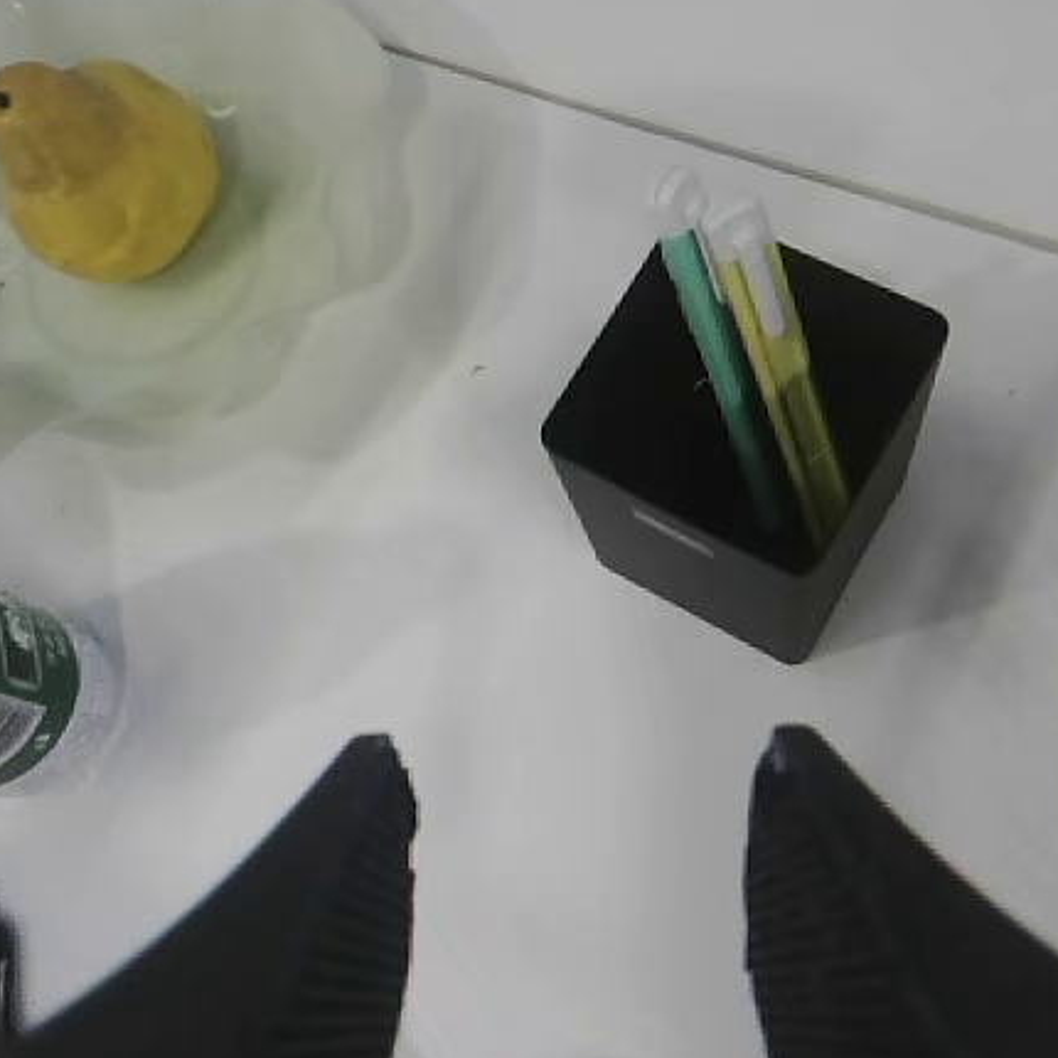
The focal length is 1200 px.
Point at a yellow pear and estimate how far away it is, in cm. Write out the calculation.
Position in the image: (109, 163)
Endpoints: (67, 70), (149, 273)
Span in pixels = sqrt((149 - 67)^2 + (273 - 70)^2) = 219 px
Real span ≈ 7.0 cm
Distance = focal length * real span / span in pixels = 1200 * 7.0 / 219 = 38.4 cm
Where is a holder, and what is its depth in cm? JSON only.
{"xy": [633, 434], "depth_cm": 32.8}
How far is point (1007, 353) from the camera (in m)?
0.38
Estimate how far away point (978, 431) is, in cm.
37.7
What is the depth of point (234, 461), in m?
0.42
